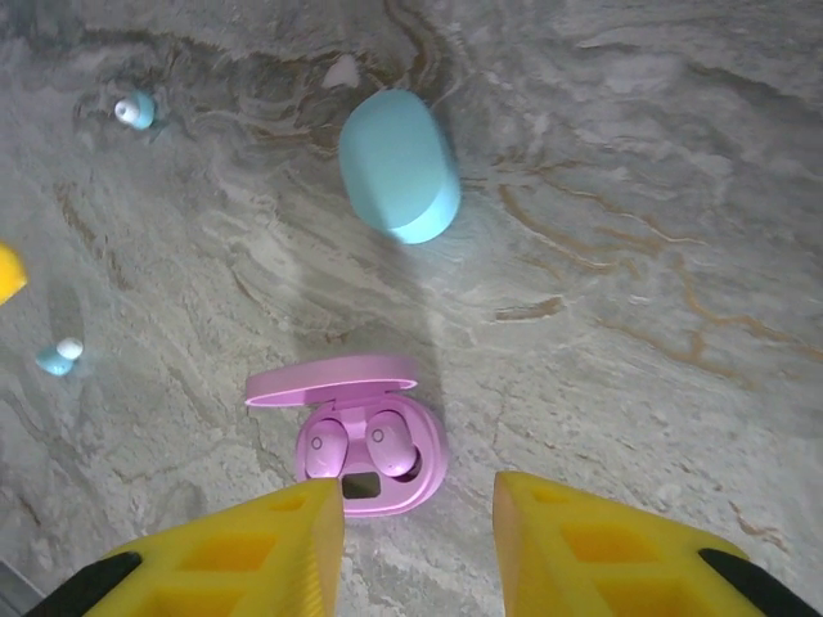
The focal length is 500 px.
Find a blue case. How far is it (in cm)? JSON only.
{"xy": [399, 165], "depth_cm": 18.2}
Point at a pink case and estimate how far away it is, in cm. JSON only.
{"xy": [367, 444], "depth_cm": 16.9}
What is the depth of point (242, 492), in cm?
21.7
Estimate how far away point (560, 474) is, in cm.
16.2
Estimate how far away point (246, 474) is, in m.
0.218
